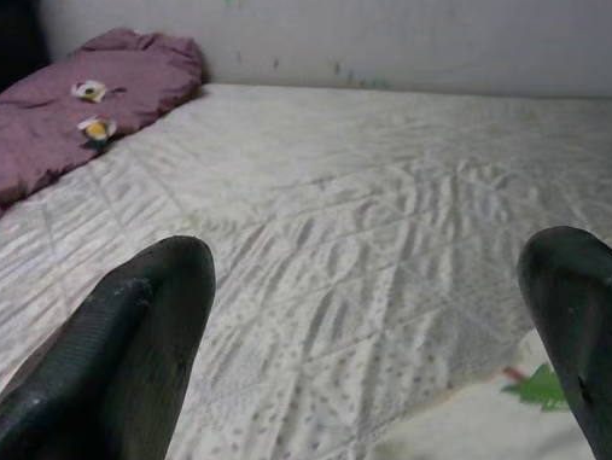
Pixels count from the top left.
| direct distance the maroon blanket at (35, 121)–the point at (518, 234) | 105.5 centimeters |
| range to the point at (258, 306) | 58.2 centimeters |
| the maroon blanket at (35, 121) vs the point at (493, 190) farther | the maroon blanket at (35, 121) |
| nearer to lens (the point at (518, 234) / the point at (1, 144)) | the point at (518, 234) |
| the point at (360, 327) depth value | 53.8 centimeters |
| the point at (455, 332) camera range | 52.5 centimeters |
